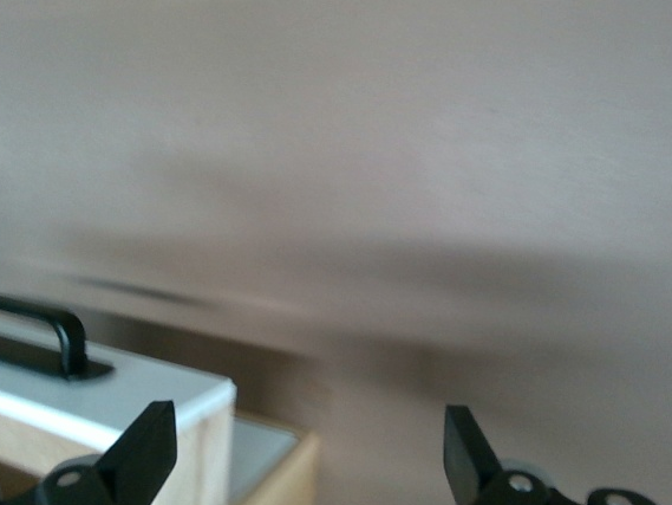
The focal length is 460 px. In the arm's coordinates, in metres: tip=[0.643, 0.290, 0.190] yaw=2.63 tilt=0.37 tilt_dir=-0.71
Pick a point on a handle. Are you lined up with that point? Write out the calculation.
Handle: pixel (66, 325)
Where the gripper would land: (420, 314)
Offset right in the image: about -0.169 m
Offset up in the image: about 0.014 m (measured in the arm's xy plane; from this camera angle, the point appears below the landing spot)
Image right, in the arm's axes = (cos(yaw), sin(yaw)) = (cos(2.63), sin(2.63)) = (-0.872, 0.490)
Image up, in the arm's axes = (-sin(yaw), cos(yaw)) = (-0.490, -0.872)
Move = offset right * image right + offset up * image up = -0.169 * (-0.872, 0.490) + 0.014 * (-0.490, -0.872) = (0.141, -0.095) m
Goal = tip + move = (0.643, 0.290) + (0.141, -0.095) = (0.784, 0.195) m
Length of the move = sqrt(0.141^2 + (-0.095)^2) = 0.170 m
Lined up (within 0.02 m)? 0.170 >= 0.02, so no
